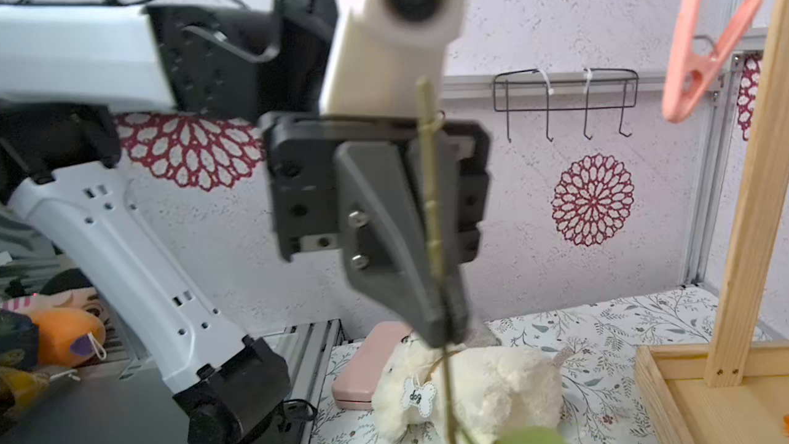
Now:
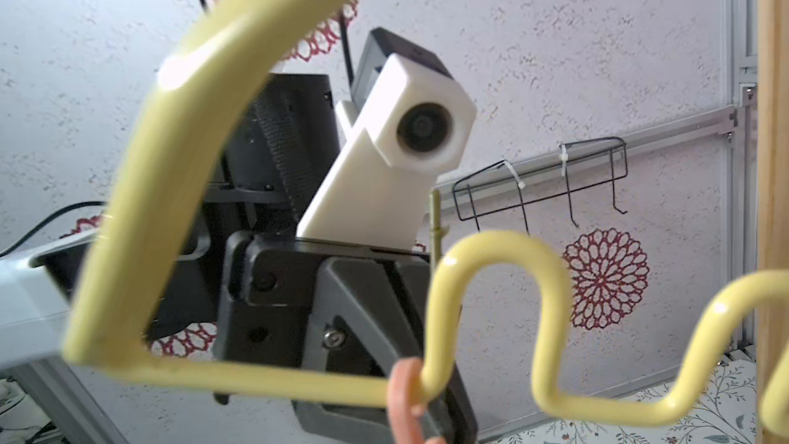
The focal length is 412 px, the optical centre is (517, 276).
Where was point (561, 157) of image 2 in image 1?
[586, 76]
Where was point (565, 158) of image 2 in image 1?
[589, 78]
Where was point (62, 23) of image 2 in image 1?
out of view
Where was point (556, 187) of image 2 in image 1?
[577, 102]
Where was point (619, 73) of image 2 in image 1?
[641, 19]
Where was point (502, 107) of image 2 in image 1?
[544, 21]
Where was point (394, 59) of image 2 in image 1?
moved
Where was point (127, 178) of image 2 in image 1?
moved
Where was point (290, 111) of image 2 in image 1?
moved
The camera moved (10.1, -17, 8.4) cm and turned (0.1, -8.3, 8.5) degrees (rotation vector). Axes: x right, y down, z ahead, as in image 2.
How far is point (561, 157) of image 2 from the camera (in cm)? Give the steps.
Same point in image 1: (586, 76)
Lens distortion: small, but non-square pixels can throw off triangulation
Estimated depth ≈ 56.5 cm
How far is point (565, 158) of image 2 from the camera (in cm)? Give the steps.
Same point in image 1: (589, 78)
Lens distortion: small, but non-square pixels can throw off triangulation
Estimated depth ≈ 56.5 cm
